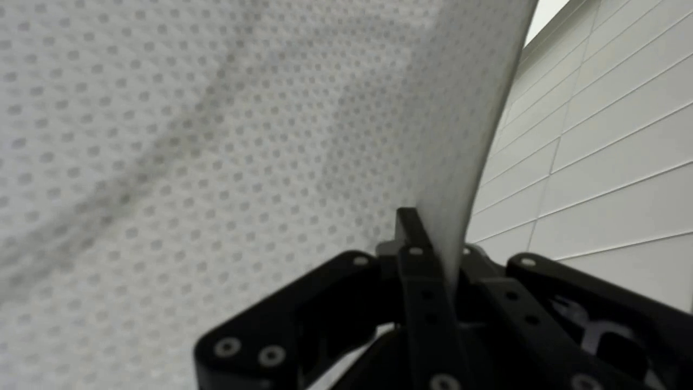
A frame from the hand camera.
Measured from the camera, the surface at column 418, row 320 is 8.8 cm away.
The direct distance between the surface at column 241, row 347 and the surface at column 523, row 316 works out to 6.3 cm.
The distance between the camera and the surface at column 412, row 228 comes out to 14.6 cm.
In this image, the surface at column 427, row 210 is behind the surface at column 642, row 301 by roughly 4.9 cm.
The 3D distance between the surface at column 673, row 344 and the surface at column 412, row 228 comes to 7.8 cm.
